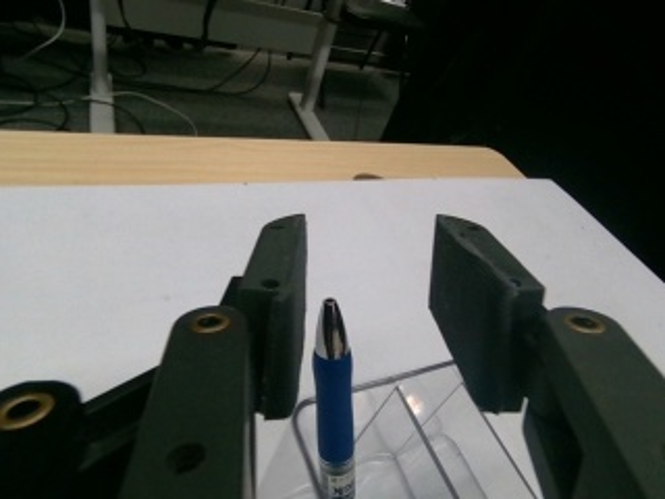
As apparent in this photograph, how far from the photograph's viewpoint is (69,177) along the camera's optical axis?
13.71 inches

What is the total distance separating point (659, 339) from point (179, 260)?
40.2cm

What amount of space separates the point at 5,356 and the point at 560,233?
0.470 meters

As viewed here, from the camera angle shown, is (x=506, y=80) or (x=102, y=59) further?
(x=102, y=59)

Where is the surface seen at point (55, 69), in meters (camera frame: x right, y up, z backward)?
(-0.922, 0.599, -1.503)

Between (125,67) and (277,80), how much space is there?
59.5 centimetres

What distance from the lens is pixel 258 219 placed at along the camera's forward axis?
348mm

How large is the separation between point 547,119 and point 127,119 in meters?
1.219

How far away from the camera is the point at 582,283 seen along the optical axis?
41.1cm

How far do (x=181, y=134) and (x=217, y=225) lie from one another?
1263mm

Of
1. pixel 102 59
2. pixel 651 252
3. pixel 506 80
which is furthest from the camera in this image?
pixel 102 59

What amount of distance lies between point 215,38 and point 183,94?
0.868ft

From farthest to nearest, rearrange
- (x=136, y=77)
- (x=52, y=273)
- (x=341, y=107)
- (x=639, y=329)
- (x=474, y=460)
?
(x=341, y=107) > (x=136, y=77) > (x=639, y=329) > (x=52, y=273) > (x=474, y=460)

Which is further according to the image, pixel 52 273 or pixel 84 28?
pixel 84 28

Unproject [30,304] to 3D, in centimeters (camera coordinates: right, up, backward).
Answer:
(-16.5, -3.0, -24.6)

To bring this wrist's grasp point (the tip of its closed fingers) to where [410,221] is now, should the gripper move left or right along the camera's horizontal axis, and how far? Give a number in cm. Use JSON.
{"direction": "right", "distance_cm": 5.8}

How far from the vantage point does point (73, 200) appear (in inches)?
12.12

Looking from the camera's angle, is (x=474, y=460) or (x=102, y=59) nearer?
(x=474, y=460)

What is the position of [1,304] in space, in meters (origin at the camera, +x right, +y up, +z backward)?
(-0.177, -0.029, -0.242)

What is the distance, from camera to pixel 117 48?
174.0 centimetres

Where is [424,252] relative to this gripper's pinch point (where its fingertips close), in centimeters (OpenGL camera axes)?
(6.6, 0.5, -26.3)

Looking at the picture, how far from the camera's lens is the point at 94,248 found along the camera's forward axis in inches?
11.19

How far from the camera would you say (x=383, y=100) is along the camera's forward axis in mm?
2104

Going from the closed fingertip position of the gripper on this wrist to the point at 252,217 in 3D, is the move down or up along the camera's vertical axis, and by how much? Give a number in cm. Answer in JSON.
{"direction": "up", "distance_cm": 3.2}

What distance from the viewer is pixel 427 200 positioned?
1.424 ft

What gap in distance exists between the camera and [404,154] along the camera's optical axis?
1.736ft

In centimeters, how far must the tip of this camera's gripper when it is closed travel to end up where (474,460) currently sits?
12.8
